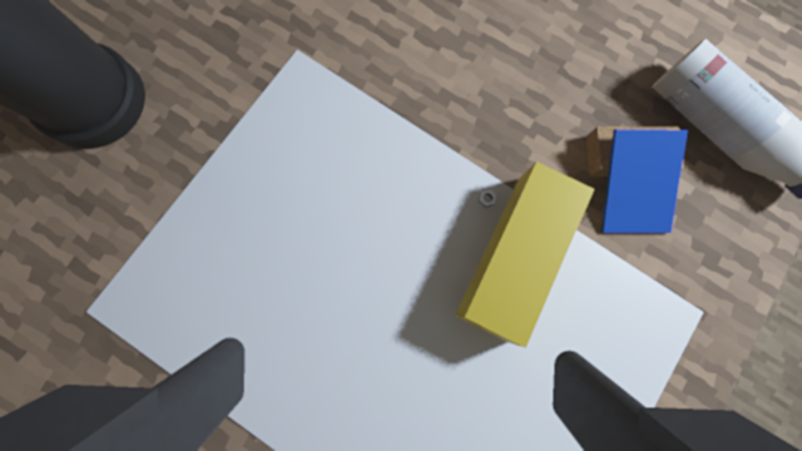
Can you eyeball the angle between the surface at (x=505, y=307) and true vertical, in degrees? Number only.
90

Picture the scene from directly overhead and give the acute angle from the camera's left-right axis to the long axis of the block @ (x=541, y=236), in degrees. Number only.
63

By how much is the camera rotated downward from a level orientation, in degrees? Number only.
79

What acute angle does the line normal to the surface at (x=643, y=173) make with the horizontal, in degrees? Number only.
67

